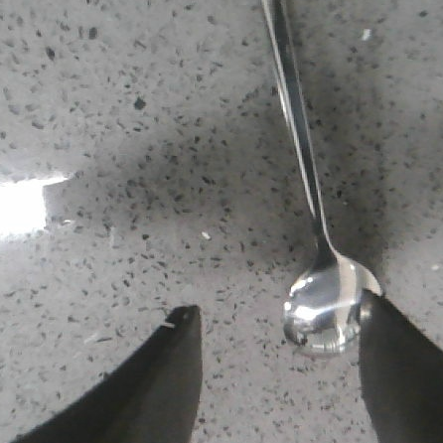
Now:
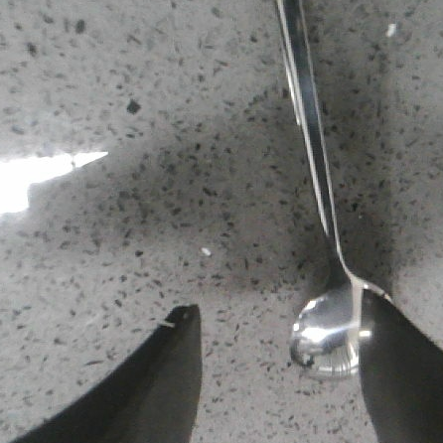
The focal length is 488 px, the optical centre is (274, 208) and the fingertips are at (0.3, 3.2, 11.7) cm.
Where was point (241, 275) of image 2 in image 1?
[238, 257]
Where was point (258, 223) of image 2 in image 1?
[252, 209]
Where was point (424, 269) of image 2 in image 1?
[405, 252]
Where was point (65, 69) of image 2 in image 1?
[79, 70]
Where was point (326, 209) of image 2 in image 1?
[313, 195]
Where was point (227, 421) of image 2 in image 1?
[227, 397]
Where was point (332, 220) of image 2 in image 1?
[319, 206]
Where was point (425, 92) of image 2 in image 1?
[398, 90]
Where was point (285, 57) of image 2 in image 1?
[273, 58]
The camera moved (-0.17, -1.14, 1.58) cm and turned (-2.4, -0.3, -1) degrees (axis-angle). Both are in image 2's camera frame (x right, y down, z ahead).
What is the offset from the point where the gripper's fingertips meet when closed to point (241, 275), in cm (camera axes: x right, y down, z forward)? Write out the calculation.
In image 1: (238, 257)
Lens distortion: small
Without the rotation = (238, 257) rotated by (2.4, 0.3, 1) degrees = (240, 236)
Parallax in y = 236 - 275 = -39 px
Pixels from centre = 236 - 208 = 28 px
Depth = (focal length · move down - pixels from centre · move ahead) / parallax = (488 · (-1.14) - 28 · 1.58) / (-39) = (-556.32 - 44.24) / (-39) = -600.56 / (-39) = 15.4 cm
Right of the camera = (x - centre x) · depth / focal length = (241 - 274) · 15.4 / 488 = -1.0 cm
Down from the camera = (y - centre y) · depth / focal length = (275 - 208) · 15.4 / 488 = 2.1 cm
From the fingertips = (right, down, depth) - fingertips = (-1.0, 2.1, 15.4) - (0.3, 3.2, 11.7) = (-1.3, -1.1, 3.7) cm
Between the fingers? no
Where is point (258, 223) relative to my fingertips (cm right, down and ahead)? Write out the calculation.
In image 1: (252, 209)
Lens distortion: small
Without the rotation = (252, 209) rotated by (2.4, 0.3, 1) degrees = (255, 188)
Parallax in y = 188 - 223 = -35 px
Pixels from centre = 188 - 208 = -20 px
Depth = (focal length · move down - pixels from centre · move ahead) / parallax = (488 · (-1.14) - (-20) · 1.58) / (-35) = (-556.32 - (-31.6)) / (-35) = -524.72 / (-35) = 15.0 cm
Right of the camera = (x - centre x) · depth / focal length = (258 - 274) · 15.0 / 488 = -0.5 cm
Down from the camera = (y - centre y) · depth / focal length = (223 - 208) · 15.0 / 488 = 0.5 cm
From the fingertips = (right, down, depth) - fingertips = (-0.5, 0.5, 15.0) - (0.3, 3.2, 11.7) = (-0.8, -2.7, 3.3) cm
Between the fingers? no
